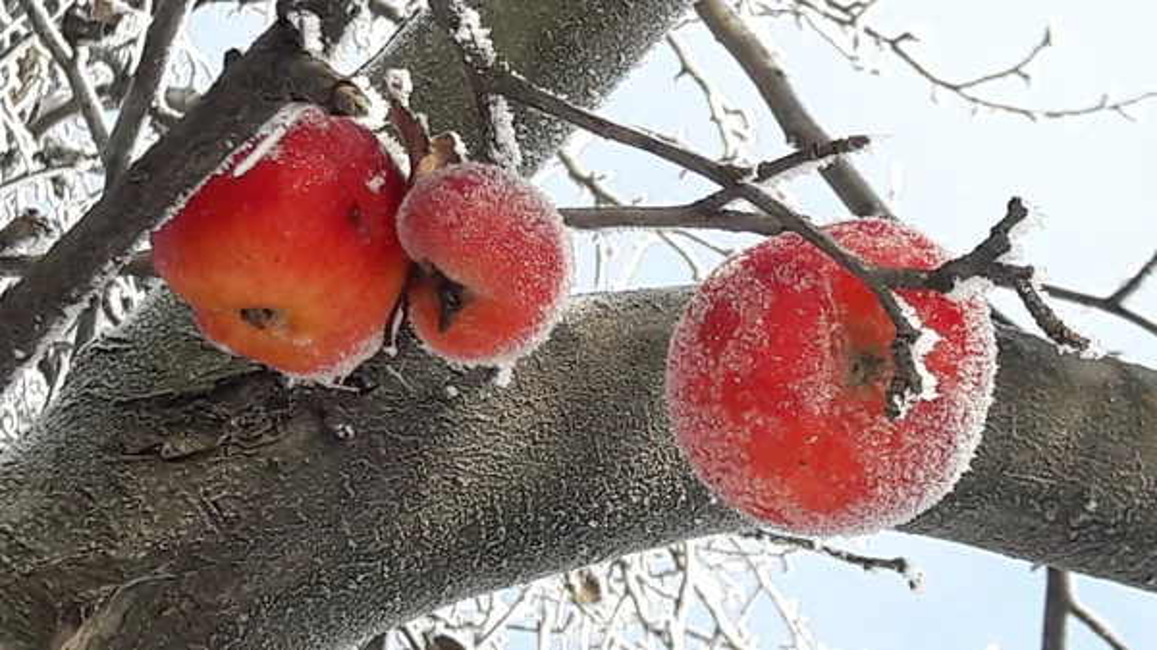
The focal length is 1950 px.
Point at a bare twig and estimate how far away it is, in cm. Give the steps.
Pixel: (847, 556)
Opposite edges: (743, 533), (922, 575)
Span in pixels = √((922 − 743)² + (575 − 533)²) = 184 px
Real span ≈ 5.3 cm
Distance from the camera = focal length × real span / span in pixels = 1950 × 5.3 / 184 = 56.2 cm
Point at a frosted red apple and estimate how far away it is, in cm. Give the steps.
Pixel: (824, 386)
Opposite edges: (670, 371), (990, 402)
Span in pixels = √((990 − 670)² + (402 − 371)²) = 321 px
Real span ≈ 6.3 cm
Distance from the camera = focal length × real span / span in pixels = 1950 × 6.3 / 321 = 38.3 cm
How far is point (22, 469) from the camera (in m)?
0.48
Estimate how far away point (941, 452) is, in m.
0.38
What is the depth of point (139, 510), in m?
0.46
